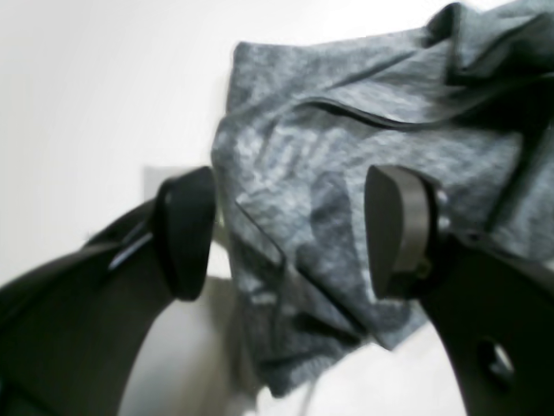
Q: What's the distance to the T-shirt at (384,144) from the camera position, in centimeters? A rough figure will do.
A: 17 centimeters.
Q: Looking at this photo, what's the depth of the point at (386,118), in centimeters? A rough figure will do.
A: 16 centimeters.
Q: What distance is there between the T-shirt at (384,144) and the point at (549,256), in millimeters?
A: 115 millimeters.
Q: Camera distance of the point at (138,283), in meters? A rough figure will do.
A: 0.08 meters.
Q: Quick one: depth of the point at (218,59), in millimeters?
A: 184 millimeters.
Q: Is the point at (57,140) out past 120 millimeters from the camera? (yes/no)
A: Yes.
